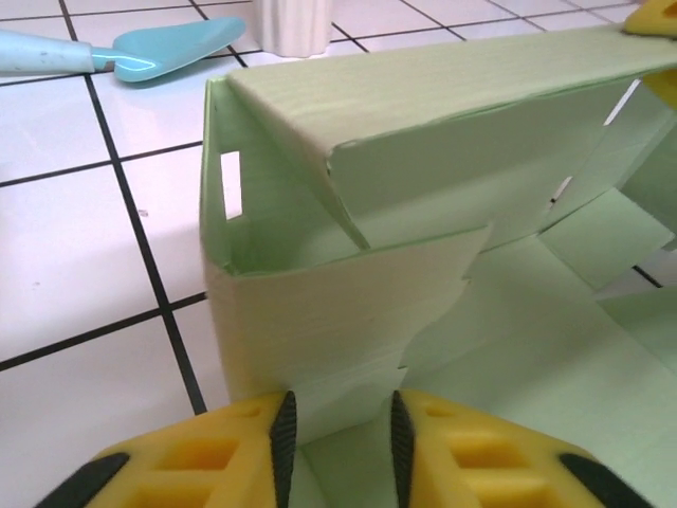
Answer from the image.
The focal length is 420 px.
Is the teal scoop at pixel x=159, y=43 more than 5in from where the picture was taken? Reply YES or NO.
YES

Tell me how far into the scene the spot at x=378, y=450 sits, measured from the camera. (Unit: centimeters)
12.8cm

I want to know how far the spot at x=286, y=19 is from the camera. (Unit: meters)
0.288m

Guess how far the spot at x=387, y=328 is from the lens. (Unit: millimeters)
87mm

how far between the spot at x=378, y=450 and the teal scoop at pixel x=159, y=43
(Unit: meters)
0.291m

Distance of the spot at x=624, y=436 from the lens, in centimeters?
14.0cm

